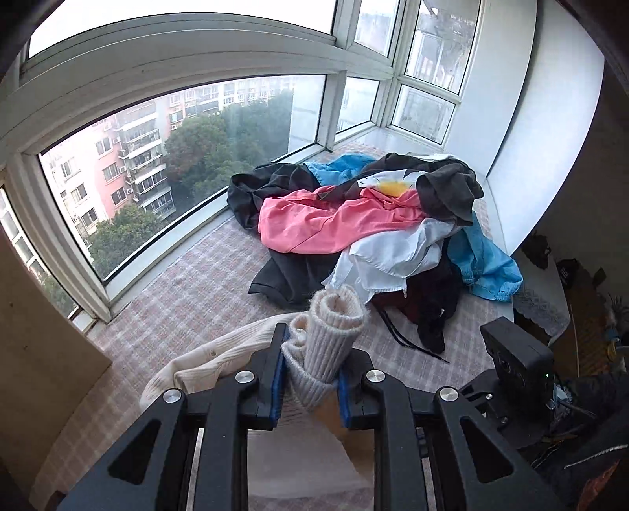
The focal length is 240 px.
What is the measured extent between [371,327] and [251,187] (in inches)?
16.04

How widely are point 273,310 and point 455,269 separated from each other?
1.174ft

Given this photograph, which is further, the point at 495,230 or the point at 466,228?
the point at 495,230

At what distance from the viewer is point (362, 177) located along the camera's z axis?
0.447 m

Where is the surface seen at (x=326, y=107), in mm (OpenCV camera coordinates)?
(49, -529, 685)

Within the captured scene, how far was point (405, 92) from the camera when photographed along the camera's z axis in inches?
42.99

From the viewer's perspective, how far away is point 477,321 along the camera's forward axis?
1.368 ft

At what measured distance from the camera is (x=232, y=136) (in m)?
0.456

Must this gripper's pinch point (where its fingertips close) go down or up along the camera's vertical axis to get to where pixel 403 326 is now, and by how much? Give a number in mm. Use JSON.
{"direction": "down", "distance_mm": 75}

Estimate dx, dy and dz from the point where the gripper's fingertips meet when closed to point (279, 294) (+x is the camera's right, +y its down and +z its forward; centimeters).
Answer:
(-5.2, 1.3, 25.8)

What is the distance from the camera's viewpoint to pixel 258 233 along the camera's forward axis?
0.495 m

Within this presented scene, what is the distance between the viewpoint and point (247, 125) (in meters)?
0.476

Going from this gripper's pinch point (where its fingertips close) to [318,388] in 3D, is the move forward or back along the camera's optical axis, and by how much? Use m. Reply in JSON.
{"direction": "back", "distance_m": 0.046}

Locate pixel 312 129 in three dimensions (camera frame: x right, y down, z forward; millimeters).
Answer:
(3, -454, 718)

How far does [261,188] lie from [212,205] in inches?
4.81

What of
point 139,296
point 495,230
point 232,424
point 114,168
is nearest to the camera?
point 232,424

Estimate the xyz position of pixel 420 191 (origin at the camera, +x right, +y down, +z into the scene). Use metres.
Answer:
(0.185, -0.124, 0.366)

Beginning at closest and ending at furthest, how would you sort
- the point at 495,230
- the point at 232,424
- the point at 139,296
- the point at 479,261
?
1. the point at 232,424
2. the point at 139,296
3. the point at 479,261
4. the point at 495,230

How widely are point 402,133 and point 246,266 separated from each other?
134.2cm

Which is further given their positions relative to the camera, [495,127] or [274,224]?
[495,127]

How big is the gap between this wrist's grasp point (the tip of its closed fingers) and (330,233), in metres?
0.292

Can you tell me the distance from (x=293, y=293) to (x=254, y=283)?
6.8cm

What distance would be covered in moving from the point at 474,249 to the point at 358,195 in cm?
27.7

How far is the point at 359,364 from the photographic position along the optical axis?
3.42 inches

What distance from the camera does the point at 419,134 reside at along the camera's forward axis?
1.247m

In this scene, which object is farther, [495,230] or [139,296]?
[495,230]

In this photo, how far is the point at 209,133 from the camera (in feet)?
1.291
